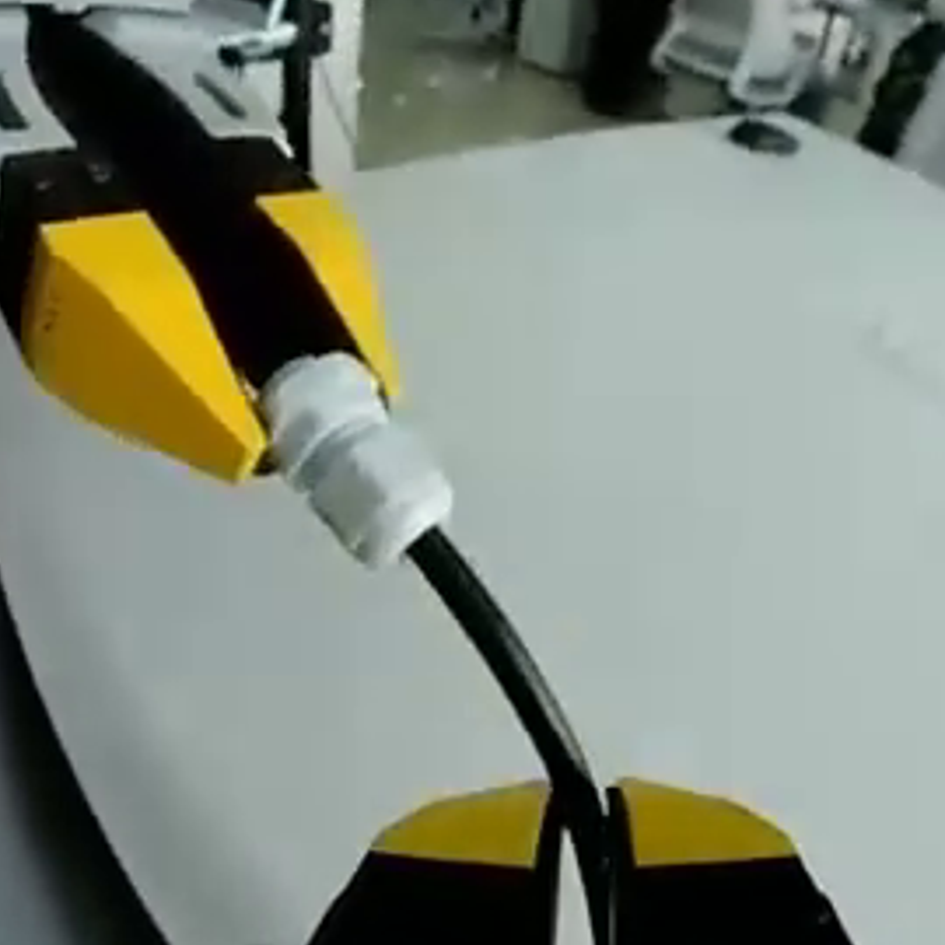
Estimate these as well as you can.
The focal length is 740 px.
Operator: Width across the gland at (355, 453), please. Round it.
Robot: 2 cm
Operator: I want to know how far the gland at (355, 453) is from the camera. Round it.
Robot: 10 cm
